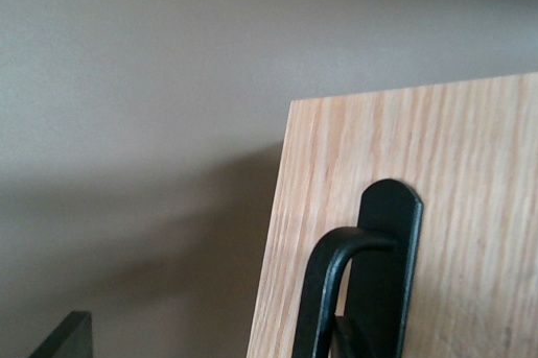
The handle bar at pixel [318, 320], relative to the gripper: left side or right side?
A. right B. left
A
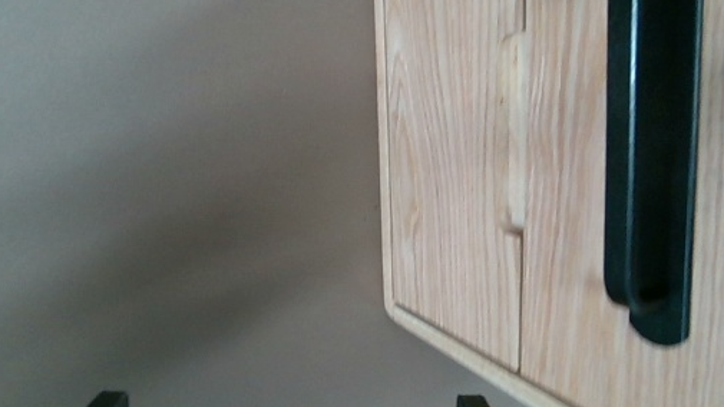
The handle at pixel [654, 118], relative to the gripper: left side or right side?
A. left B. right
B
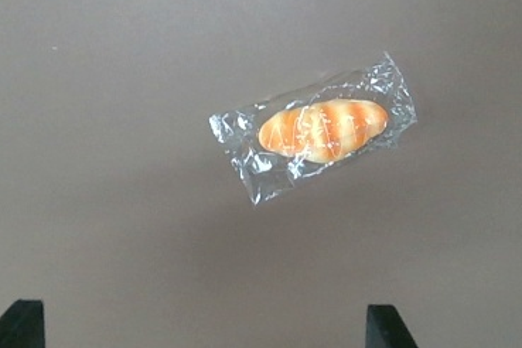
The roll at pixel [323, 126], relative to the gripper: left side or right side?
A. right B. left
A
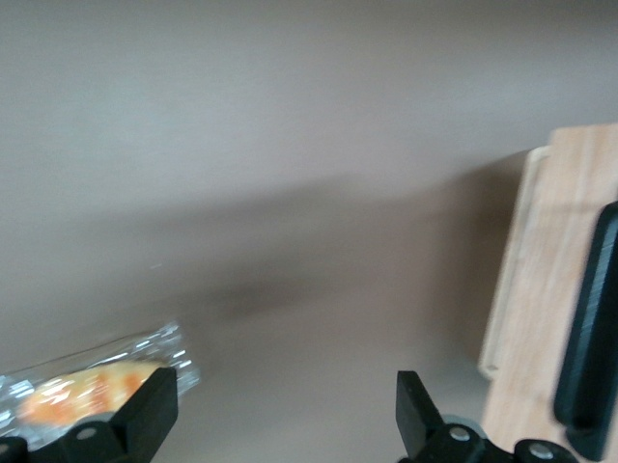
The handle at pixel [592, 329], relative to the gripper: left side or right side?
A. right B. left
A
